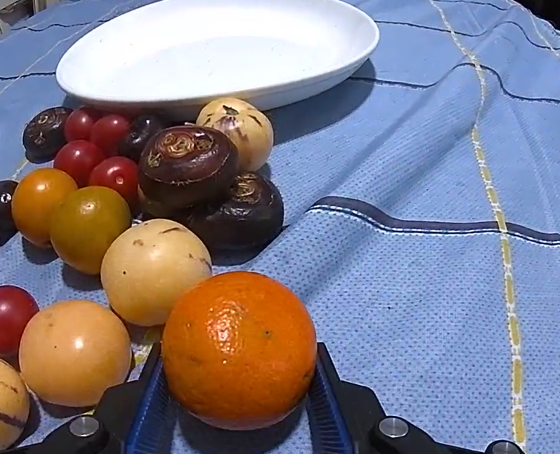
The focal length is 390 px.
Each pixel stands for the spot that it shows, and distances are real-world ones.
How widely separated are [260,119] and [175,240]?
0.079 metres

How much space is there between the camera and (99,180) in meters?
0.173

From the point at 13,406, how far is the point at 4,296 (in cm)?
4.9

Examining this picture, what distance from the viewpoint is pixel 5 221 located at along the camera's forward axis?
6.78 inches

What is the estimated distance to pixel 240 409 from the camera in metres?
0.092

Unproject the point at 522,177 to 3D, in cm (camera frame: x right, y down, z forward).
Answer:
(14.7, -3.2, 20.2)

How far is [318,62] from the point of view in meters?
0.284

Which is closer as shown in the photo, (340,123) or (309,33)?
(340,123)

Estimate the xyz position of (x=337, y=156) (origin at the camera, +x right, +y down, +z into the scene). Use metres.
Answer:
(0.032, -0.040, 0.217)

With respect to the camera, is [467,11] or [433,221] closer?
[433,221]

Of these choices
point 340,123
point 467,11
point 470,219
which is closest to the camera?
point 470,219

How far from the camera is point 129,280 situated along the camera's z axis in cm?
12.9

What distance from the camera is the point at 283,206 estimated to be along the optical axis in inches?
6.80

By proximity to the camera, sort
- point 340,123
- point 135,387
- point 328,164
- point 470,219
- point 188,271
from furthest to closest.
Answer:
point 340,123
point 328,164
point 470,219
point 188,271
point 135,387

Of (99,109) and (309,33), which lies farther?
(309,33)

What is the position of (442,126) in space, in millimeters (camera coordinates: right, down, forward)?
(97, -60, 213)

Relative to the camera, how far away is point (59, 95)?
29.8 centimetres

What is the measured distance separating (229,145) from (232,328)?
85 mm

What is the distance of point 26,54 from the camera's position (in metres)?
0.402

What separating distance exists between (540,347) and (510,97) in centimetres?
22.2

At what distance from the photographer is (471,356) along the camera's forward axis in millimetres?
132

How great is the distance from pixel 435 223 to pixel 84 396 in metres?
0.167
